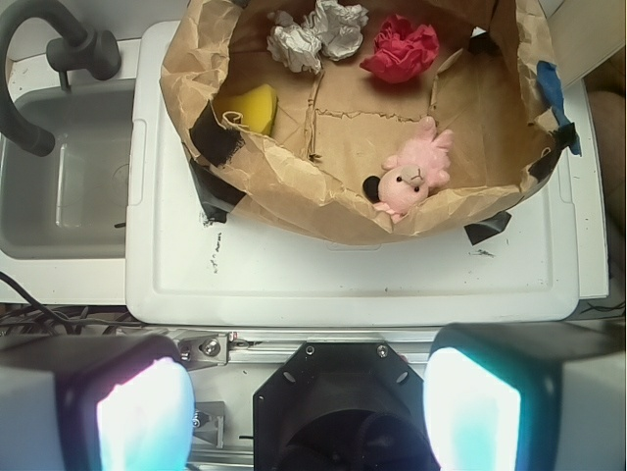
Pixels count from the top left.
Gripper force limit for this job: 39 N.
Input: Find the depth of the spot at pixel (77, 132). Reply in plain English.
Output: Approximately 0.342 m.
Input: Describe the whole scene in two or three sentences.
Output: An open brown paper bag, patched with dark and blue tape, sits on a white surface and holds a few small items, including crumpled paper and a plush toy. A grey sink with a dark faucet is to the left. Parts of the gripper, with bright glowing areas, are visible along the bottom.
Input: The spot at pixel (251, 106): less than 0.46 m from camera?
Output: yes
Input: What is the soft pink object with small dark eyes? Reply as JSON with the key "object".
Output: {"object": "stuffed animal"}
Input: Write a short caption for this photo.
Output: Paper bag of odds and ends beside a sink
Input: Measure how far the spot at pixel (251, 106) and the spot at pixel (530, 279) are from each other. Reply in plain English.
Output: roughly 0.277 m
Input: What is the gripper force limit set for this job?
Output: The gripper force limit is 39 N.
